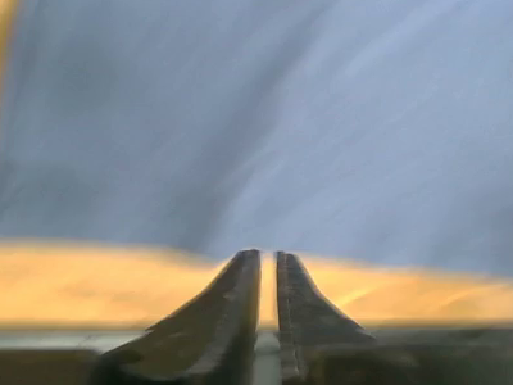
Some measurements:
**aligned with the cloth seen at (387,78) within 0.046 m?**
No.

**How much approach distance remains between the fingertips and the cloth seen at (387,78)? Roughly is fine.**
16 cm from the fingertips.

